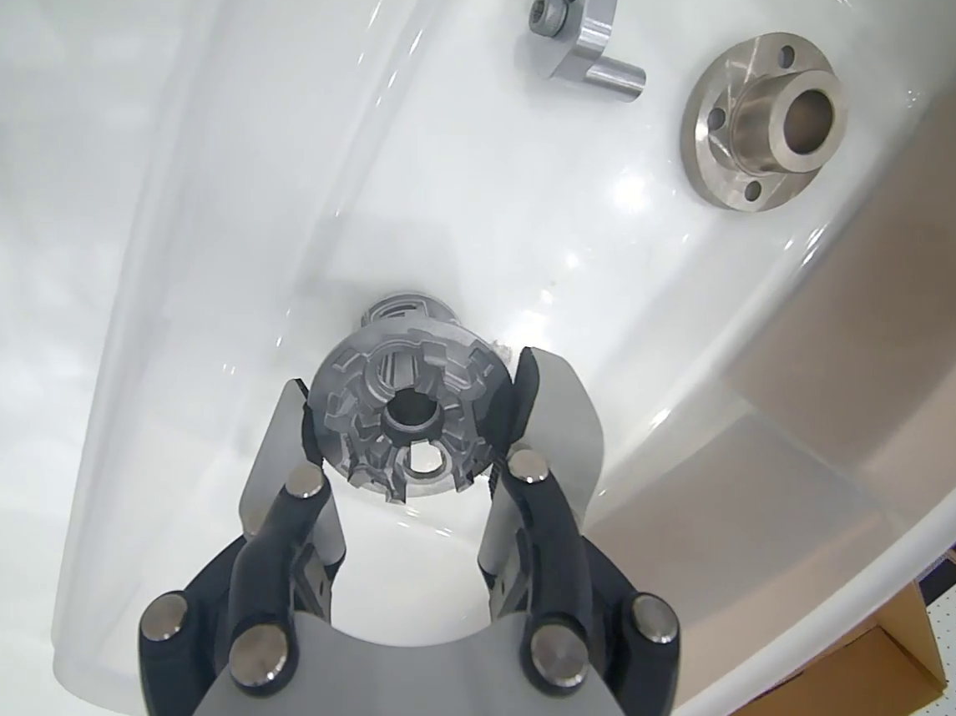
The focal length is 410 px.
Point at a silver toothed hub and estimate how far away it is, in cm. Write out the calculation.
Location: (397, 400)
Edges: (344, 475), (476, 337)
Apparent size = sqrt((476 - 344)**2 + (475 - 337)**2) = 191 px
Physical size ~ 5.4 cm
Depth = focal length * physical size / apparent size = 410 * 5.4 / 191 = 11.6 cm
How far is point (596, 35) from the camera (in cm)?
10.5
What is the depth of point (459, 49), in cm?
12.8
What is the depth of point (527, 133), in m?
0.139
